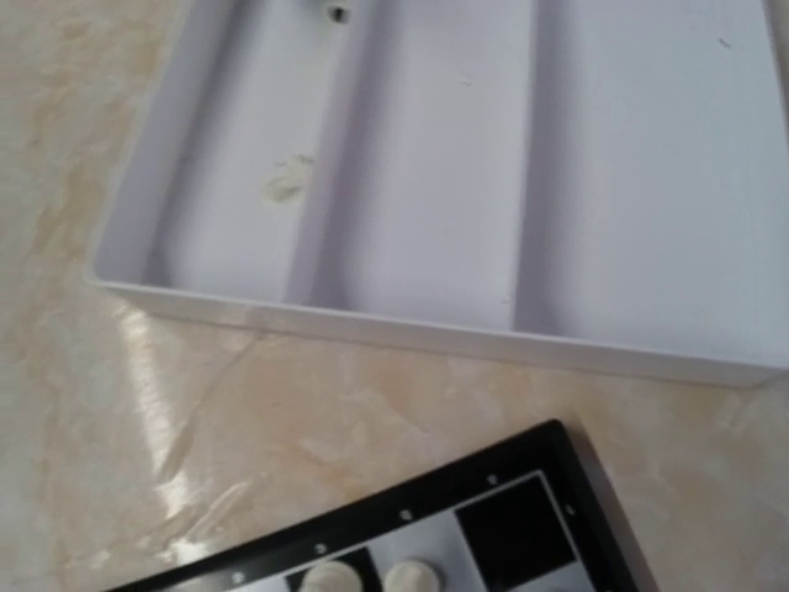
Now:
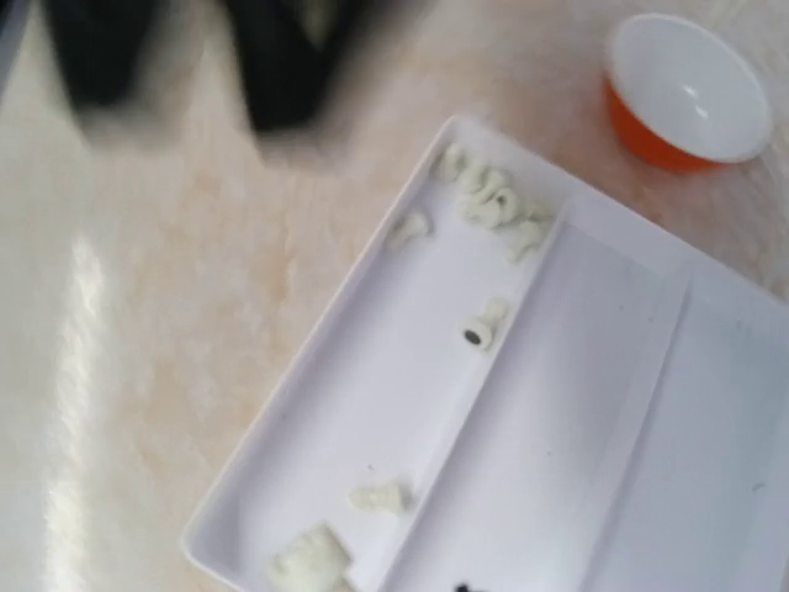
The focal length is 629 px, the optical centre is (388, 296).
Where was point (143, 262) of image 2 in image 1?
[32, 109]
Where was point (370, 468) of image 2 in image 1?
[276, 165]
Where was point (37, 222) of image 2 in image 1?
out of view
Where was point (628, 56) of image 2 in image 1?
out of view
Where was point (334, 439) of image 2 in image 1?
[234, 156]
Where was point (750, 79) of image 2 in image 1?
out of view
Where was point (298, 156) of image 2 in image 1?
out of view
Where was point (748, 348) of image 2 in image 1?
out of view
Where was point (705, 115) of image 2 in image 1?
out of view
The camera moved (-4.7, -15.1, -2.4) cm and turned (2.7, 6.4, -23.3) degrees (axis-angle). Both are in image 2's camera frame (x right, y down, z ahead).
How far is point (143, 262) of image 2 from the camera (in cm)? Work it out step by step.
Same point in image 1: (32, 109)
Lens distortion: too large to triangulate
Estimated depth ~ 32.9 cm
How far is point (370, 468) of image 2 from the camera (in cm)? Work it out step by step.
Same point in image 1: (276, 165)
Lens distortion: small
Without the rotation = (276, 165) rotated by (-2.7, -6.4, 23.3) degrees = (262, 144)
Disparity in y = 144 - 468 = -324 px
Pixels from centre = 144 - 296 = -152 px
Depth = (focal length * move down - pixels from centre * move ahead) / disparity = (629 * (-15.1) - (-152) * (-2.4)) / (-324) = (-9497.9 - 364.8) / (-324) = -9862.7 / (-324) = 30.4 cm
